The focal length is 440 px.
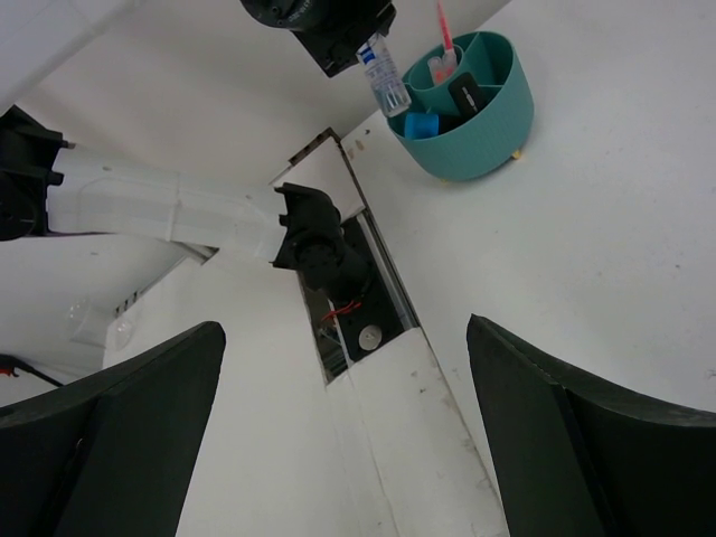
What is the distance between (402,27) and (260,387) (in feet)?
1.802

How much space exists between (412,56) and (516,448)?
2.263 ft

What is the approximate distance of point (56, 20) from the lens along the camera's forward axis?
0.264 m

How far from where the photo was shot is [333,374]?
19.94 inches

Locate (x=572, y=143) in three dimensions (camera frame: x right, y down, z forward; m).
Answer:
(0.221, -0.133, 0.458)

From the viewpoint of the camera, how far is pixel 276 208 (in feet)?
1.398

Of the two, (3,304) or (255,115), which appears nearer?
(255,115)

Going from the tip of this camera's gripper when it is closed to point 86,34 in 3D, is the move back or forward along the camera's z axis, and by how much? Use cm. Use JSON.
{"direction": "forward", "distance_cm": 12.5}

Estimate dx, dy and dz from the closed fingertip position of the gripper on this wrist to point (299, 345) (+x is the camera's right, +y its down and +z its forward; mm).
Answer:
(-72, 74, 409)

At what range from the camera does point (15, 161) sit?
323 mm

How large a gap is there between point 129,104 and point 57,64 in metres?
0.396

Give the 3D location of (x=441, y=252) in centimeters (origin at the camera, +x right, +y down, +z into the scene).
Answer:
(9.0, -2.1, 49.4)

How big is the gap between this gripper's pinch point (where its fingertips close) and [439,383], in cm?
29.9

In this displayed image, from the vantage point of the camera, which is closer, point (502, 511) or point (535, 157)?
point (502, 511)

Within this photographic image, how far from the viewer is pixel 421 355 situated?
449 mm

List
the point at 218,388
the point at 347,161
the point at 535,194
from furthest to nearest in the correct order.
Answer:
1. the point at 347,161
2. the point at 218,388
3. the point at 535,194

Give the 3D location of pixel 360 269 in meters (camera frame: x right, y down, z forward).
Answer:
(0.001, -0.003, 0.514)

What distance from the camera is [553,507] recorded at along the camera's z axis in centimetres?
8.3

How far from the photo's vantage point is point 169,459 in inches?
4.20

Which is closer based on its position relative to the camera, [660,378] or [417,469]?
[660,378]

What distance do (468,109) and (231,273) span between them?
0.463 meters

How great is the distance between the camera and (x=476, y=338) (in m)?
0.138

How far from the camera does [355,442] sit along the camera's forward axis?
44.8 cm

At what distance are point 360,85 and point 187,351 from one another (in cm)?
65.8

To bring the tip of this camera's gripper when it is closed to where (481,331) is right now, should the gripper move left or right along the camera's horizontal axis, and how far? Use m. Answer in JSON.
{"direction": "right", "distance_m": 0.041}

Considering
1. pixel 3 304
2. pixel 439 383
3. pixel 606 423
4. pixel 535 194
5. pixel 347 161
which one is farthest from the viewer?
pixel 3 304

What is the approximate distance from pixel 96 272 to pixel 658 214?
0.880m
